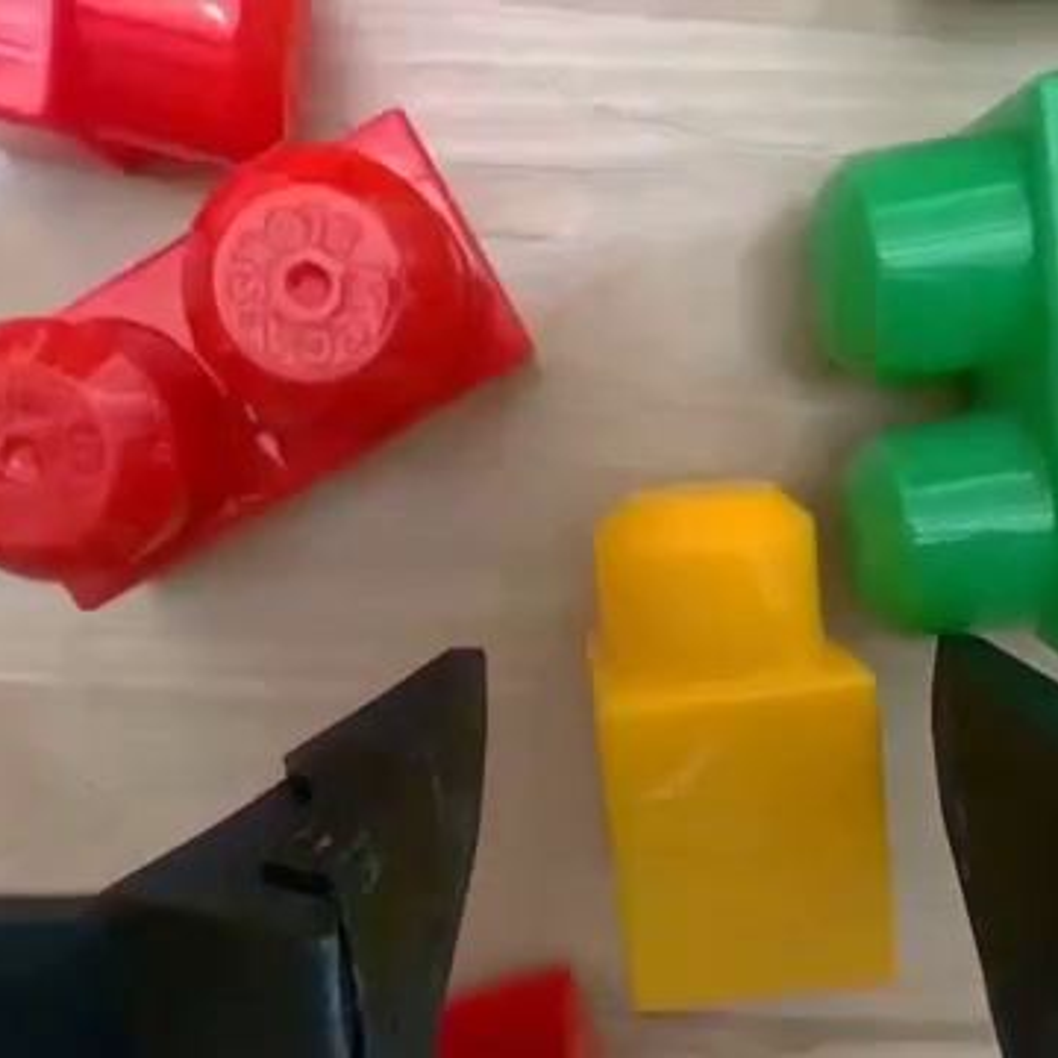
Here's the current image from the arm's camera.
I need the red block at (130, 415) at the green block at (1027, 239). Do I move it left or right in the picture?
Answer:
right
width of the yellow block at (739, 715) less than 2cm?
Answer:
no
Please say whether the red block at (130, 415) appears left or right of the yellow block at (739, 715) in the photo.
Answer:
left
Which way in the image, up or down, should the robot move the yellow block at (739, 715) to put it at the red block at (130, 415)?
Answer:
up
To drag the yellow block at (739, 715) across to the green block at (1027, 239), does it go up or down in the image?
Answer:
up
